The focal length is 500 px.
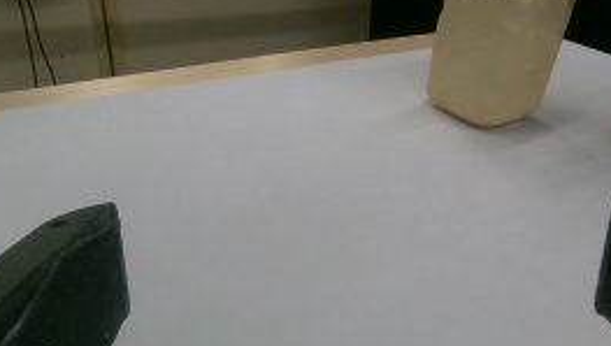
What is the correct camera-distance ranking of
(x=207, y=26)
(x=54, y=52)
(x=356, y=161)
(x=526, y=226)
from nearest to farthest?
1. (x=526, y=226)
2. (x=356, y=161)
3. (x=54, y=52)
4. (x=207, y=26)

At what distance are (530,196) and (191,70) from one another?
36.2cm

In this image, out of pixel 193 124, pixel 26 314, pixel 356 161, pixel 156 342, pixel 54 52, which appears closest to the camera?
pixel 26 314

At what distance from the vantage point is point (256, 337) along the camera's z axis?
0.720 feet

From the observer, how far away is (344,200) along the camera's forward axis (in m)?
0.316

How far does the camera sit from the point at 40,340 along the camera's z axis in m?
0.066

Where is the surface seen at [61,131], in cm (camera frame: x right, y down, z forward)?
(-17.7, -3.0, 36.5)

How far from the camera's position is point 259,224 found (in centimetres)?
29.0

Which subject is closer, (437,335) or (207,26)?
(437,335)

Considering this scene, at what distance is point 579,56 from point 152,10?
121.2 centimetres

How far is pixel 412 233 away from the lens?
293 mm

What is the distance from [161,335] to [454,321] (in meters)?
0.134

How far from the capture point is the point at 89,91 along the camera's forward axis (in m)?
0.476

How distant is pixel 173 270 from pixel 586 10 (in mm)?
1118

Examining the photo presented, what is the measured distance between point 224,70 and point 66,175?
26.7 cm

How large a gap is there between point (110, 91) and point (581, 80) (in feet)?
1.614

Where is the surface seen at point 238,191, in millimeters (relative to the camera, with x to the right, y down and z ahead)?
(-42, 12, 316)

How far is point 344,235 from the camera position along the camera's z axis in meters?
0.285

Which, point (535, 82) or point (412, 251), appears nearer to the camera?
point (412, 251)

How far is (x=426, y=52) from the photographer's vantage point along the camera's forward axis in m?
0.595

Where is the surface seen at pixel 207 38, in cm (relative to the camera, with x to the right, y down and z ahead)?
(-31.1, -43.0, 162.1)

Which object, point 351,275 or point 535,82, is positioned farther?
point 535,82

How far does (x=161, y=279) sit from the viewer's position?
24.5 cm
